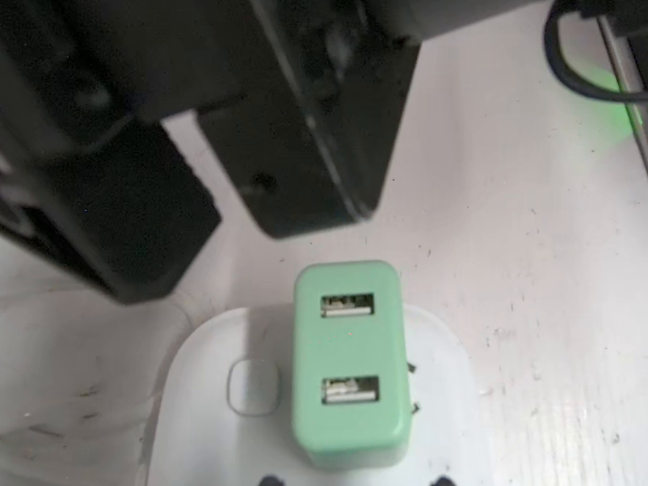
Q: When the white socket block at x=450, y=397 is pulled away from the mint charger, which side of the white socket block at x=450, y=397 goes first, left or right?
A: Right.
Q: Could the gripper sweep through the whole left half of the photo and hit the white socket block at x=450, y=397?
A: No.
